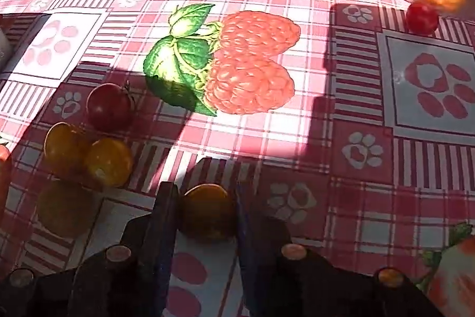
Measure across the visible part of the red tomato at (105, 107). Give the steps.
Real span ≈ 2.4 cm
Endpoints: (85, 106), (134, 109)
Span in pixels = √((134 - 85)² + (109 - 106)²) = 49 px
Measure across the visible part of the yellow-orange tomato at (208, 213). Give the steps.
Real span ≈ 2.2 cm
Endpoints: (208, 183), (208, 242)
Span in pixels = 242 - 183 = 59 px
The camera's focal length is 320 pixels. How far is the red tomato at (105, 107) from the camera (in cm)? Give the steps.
Depth = focal length × real span / span in pixels = 320 × 2.4 / 49 = 15.7 cm
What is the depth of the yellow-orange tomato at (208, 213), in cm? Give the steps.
Depth = focal length × real span / span in pixels = 320 × 2.2 / 59 = 11.9 cm
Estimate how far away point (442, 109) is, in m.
0.131
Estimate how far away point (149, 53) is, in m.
0.182
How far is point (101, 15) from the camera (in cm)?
21.4
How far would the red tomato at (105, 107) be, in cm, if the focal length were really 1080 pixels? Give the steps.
Depth = focal length × real span / span in pixels = 1080 × 2.4 / 49 = 52.9 cm
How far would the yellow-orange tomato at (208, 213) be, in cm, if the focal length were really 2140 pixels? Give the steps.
Depth = focal length × real span / span in pixels = 2140 × 2.2 / 59 = 79.8 cm
